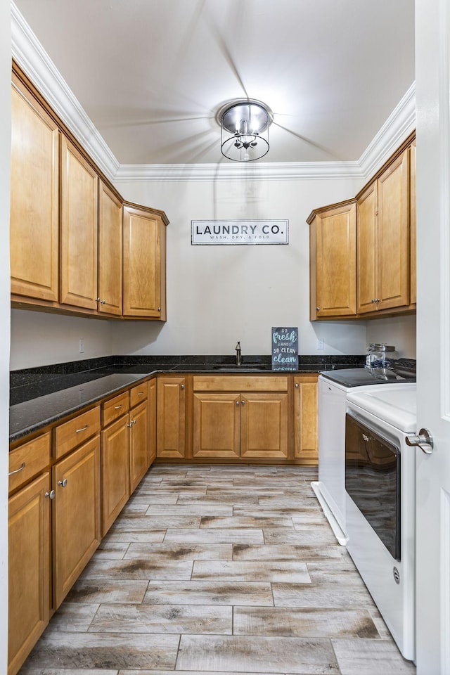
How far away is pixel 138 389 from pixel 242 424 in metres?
1.04

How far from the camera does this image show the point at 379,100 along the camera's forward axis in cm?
272

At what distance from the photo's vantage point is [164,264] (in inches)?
150

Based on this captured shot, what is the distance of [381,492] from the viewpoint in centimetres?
150

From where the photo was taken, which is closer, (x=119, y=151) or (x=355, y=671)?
(x=355, y=671)

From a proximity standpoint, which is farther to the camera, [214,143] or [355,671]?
[214,143]

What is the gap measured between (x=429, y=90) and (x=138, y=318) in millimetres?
2865

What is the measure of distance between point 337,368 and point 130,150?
286cm

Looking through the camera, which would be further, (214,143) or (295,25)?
(214,143)

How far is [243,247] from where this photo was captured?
3.86 metres

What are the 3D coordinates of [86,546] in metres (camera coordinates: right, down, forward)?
(-0.66, 0.99, 1.77)

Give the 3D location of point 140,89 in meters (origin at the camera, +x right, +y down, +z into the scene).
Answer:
(-0.59, -1.72, 2.59)

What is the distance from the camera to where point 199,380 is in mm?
3320

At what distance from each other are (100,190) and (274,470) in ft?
8.74

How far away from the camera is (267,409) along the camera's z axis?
330cm

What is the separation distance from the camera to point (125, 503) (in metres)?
2.48

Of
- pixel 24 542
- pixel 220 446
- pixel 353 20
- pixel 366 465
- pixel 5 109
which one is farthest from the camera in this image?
pixel 220 446

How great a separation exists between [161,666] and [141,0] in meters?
2.96

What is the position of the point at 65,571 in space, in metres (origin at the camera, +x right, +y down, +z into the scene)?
(-0.66, 0.97, 1.55)

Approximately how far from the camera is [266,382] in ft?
10.8

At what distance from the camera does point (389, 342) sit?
3.29 meters

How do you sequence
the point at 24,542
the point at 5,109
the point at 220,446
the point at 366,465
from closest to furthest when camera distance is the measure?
the point at 5,109 → the point at 24,542 → the point at 366,465 → the point at 220,446

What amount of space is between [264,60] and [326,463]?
2635 mm
